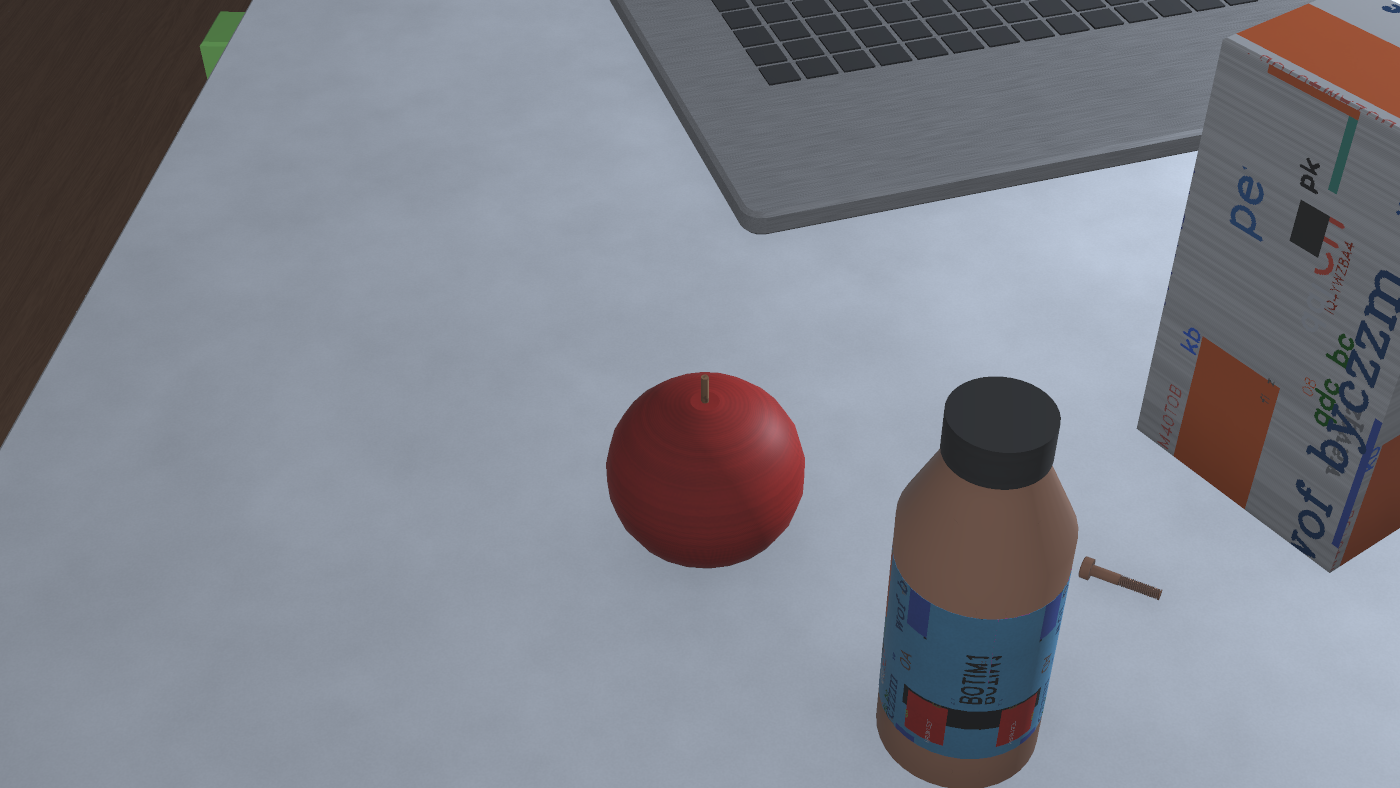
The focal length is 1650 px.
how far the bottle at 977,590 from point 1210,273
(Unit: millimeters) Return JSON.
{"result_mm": 175}
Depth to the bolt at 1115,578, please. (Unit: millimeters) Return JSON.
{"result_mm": 552}
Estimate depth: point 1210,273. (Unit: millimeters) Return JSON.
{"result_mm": 551}
